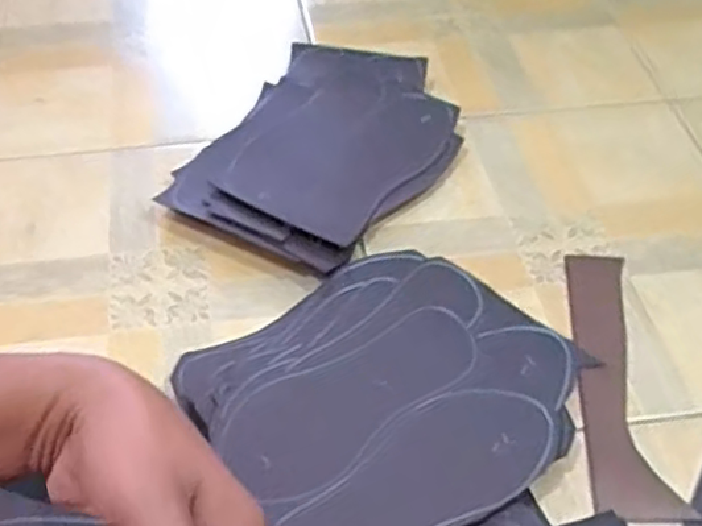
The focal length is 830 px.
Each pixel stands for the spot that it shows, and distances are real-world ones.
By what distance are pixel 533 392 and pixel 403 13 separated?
1.866 feet

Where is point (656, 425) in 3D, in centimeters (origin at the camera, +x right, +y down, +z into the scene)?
(25.5, 13.6, 71.7)

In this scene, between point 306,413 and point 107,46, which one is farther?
point 107,46

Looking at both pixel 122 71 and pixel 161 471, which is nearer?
pixel 161 471

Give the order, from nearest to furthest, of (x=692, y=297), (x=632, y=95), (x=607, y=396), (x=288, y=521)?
(x=288, y=521) < (x=607, y=396) < (x=692, y=297) < (x=632, y=95)

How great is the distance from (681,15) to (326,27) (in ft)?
1.507

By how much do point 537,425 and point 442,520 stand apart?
110 millimetres

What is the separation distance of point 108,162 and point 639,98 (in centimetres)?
61.6

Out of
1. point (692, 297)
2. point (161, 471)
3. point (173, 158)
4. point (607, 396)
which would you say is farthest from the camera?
point (173, 158)

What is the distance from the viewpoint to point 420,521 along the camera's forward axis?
61.6 cm

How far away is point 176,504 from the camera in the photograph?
1.024 ft

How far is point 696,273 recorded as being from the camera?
0.822m

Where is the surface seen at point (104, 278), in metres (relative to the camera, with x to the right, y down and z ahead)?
(-0.234, 0.015, 0.778)

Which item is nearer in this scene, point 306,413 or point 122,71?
point 306,413

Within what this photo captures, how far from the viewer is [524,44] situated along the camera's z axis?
3.385 ft

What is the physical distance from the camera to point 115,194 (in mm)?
851

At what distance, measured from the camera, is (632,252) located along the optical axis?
834 millimetres

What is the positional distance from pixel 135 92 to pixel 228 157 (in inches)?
6.38

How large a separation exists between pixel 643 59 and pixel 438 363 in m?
0.554

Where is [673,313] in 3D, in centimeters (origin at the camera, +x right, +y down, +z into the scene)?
(29.9, 4.6, 79.3)

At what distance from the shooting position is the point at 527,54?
3.342 feet

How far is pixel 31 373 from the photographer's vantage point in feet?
1.134

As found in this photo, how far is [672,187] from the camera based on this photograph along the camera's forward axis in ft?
2.913
